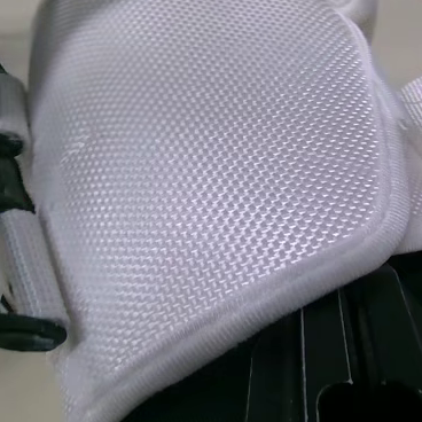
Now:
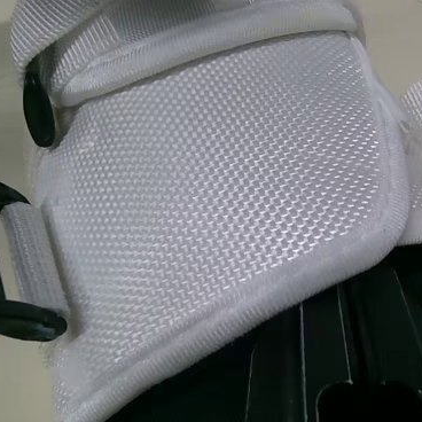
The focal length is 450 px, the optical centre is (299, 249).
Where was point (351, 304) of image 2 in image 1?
on the gripper
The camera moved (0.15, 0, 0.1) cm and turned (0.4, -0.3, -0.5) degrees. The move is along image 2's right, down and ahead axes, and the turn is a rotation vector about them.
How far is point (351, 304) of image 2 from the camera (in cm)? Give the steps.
Same point in image 1: it moves with the camera, so can't triangulate
Estimated depth ≈ 6.9 cm
